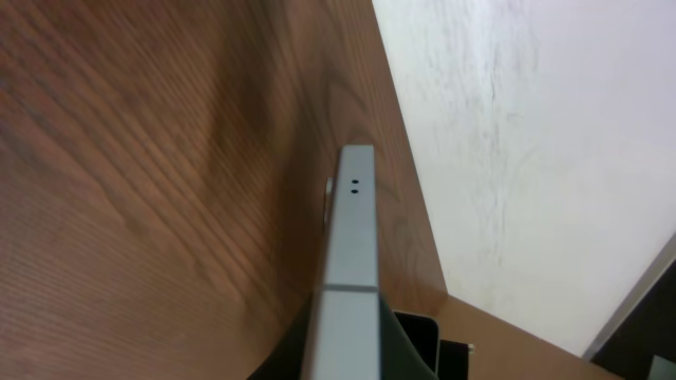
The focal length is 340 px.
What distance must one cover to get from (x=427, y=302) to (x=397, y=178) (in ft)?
1.589

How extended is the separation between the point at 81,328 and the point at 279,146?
227 millimetres

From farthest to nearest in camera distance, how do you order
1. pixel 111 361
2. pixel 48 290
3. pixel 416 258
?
pixel 416 258, pixel 111 361, pixel 48 290

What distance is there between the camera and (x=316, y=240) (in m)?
0.458

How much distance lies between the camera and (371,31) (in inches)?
16.20

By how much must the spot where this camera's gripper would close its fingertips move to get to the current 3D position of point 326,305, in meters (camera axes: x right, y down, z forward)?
(-0.002, -0.011, -0.028)

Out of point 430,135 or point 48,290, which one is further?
point 430,135

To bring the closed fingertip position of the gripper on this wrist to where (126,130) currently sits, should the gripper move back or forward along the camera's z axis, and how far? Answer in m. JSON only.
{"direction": "forward", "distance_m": 0.149}

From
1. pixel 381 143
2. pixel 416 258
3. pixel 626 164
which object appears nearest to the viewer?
pixel 626 164

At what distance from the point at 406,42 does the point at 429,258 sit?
548mm

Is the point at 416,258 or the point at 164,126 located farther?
the point at 416,258

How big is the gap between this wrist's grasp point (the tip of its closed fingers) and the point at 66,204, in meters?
0.231

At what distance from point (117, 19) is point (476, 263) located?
30.16 inches

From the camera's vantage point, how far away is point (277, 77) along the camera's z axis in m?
0.330

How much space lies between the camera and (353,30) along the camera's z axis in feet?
1.270

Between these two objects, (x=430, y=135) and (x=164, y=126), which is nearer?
(x=164, y=126)

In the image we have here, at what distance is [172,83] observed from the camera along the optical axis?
25.9 cm

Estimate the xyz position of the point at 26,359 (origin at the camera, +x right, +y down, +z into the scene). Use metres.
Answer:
(-0.223, 0.120, 0.242)

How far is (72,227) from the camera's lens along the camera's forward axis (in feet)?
0.778

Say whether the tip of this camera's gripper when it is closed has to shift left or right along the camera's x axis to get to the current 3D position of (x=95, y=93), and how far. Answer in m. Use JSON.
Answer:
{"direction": "left", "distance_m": 0.160}

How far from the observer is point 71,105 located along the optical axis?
216mm

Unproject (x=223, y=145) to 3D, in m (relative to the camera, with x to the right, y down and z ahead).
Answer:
(-0.105, -0.041, 0.308)

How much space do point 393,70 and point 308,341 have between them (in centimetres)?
45.0

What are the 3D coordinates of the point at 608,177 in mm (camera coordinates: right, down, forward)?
(317, -15, 401)

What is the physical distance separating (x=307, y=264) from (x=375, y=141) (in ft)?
0.641

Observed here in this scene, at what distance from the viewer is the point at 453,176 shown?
57.3 centimetres

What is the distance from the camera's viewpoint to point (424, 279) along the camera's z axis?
843mm
